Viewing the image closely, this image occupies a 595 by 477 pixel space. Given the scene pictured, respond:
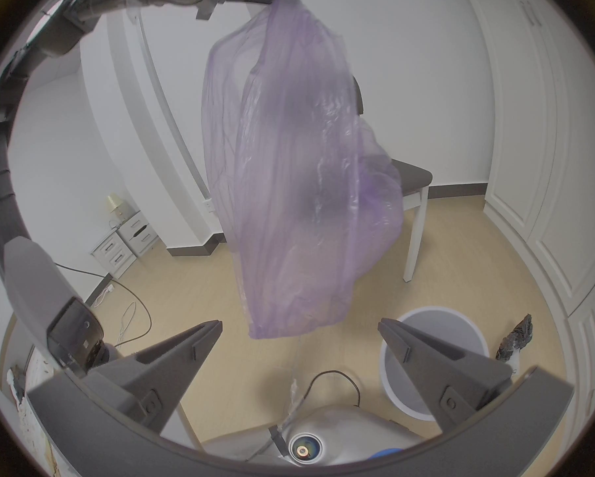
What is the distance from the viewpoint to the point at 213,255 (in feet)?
3.788

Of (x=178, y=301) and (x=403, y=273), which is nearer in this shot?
(x=403, y=273)

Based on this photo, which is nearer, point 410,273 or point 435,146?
point 410,273

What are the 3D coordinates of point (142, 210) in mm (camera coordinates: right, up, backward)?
(-1228, 219, -1061)

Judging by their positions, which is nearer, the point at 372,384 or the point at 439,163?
the point at 372,384

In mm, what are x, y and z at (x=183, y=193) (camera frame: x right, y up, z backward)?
(-754, 300, -983)

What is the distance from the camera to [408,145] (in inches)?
31.84

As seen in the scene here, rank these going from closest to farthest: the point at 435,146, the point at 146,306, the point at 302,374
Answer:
the point at 302,374, the point at 435,146, the point at 146,306

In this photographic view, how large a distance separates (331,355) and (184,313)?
31.26 inches

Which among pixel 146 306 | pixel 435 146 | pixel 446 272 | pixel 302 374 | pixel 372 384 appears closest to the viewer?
pixel 372 384

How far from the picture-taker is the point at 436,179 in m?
0.876

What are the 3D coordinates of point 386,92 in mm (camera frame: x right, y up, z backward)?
(471, 769, -664)

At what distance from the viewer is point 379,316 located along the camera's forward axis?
53.8cm

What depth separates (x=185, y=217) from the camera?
101.6cm

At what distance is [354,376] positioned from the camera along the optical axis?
16.23 inches

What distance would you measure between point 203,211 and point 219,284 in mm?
527

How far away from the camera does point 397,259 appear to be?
702 millimetres

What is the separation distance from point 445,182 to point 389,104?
0.617 meters

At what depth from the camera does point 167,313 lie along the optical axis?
809mm

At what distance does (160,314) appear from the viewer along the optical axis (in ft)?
2.673

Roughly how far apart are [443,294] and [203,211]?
138.6cm

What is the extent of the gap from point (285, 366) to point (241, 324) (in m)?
0.271

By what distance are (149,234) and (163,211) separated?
1.210 m
